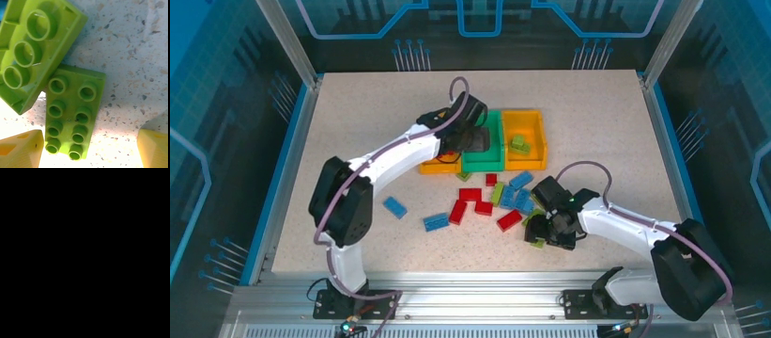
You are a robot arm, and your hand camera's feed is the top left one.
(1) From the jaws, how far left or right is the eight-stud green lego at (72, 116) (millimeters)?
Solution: About 11 mm left, I think.
